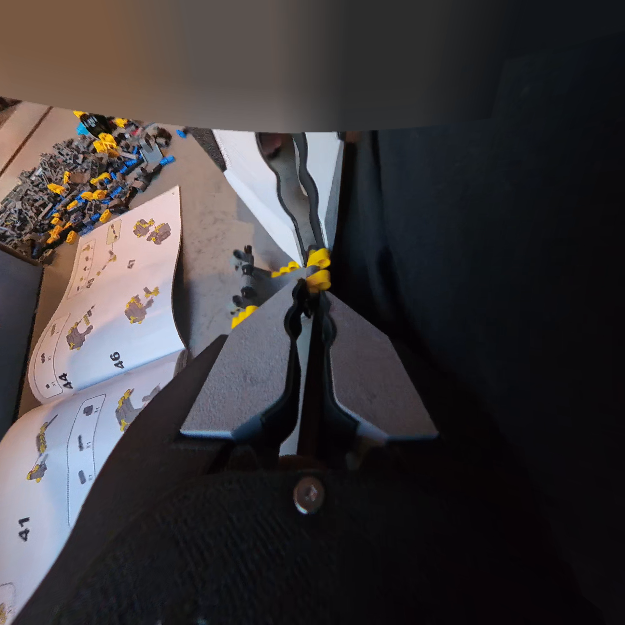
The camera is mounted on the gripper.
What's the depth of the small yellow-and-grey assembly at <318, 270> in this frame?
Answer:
Around 14.2 cm
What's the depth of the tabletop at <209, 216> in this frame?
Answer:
Around 23.0 cm
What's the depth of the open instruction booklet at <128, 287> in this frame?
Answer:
Around 21.1 cm
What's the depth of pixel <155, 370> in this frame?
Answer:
Around 16.9 cm
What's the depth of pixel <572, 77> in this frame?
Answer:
Around 6.4 cm
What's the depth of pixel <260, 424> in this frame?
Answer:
Around 6.7 cm
